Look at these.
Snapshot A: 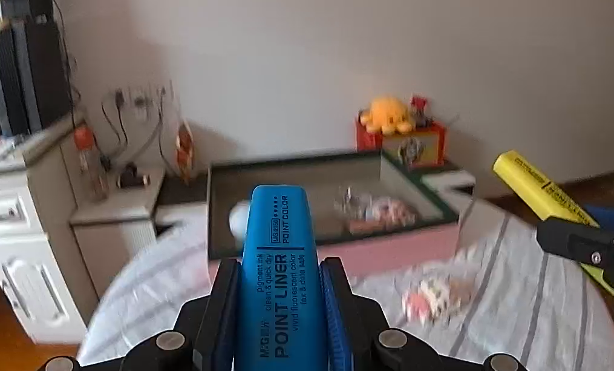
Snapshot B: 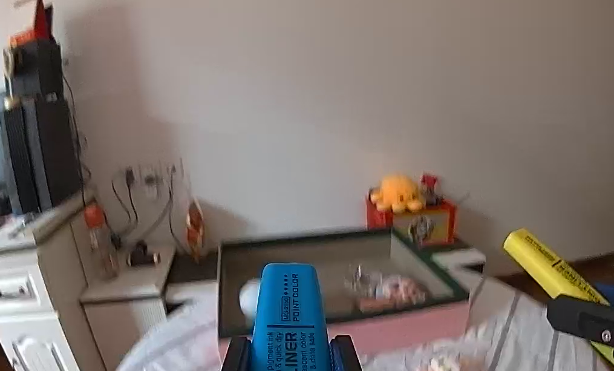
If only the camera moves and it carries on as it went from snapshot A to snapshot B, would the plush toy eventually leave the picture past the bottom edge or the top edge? the bottom edge
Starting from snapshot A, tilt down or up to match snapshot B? up
